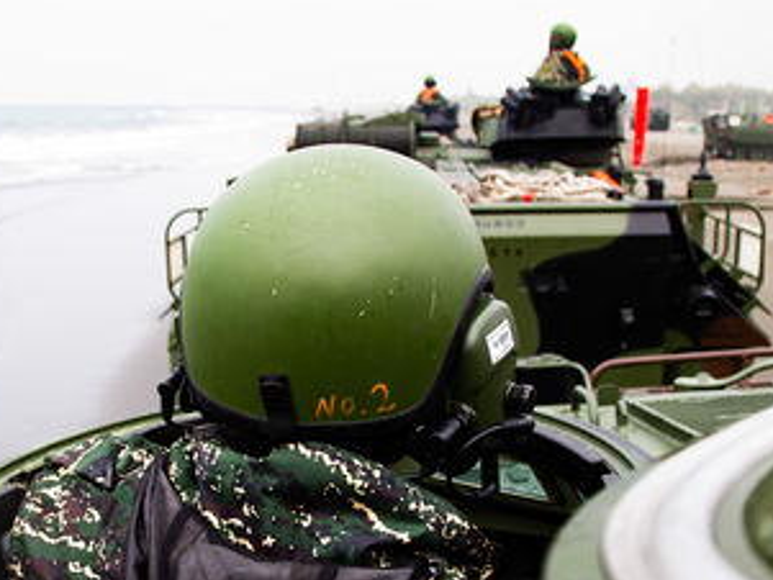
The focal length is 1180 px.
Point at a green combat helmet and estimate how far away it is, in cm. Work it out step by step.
Location: (345, 309)
Opposite edges: (199, 232), (520, 396)
Span in the image = √((520 − 199)² + (396 − 232)²) = 360 px
Real span ≈ 29.0 cm
Distance from the camera = focal length × real span ÷ span in the image = 1180 × 29.0 ÷ 360 = 95.1 cm
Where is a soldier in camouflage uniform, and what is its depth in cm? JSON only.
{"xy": [291, 419], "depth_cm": 93.7}
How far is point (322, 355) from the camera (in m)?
0.926
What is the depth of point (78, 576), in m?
0.918
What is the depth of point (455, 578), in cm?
89.9
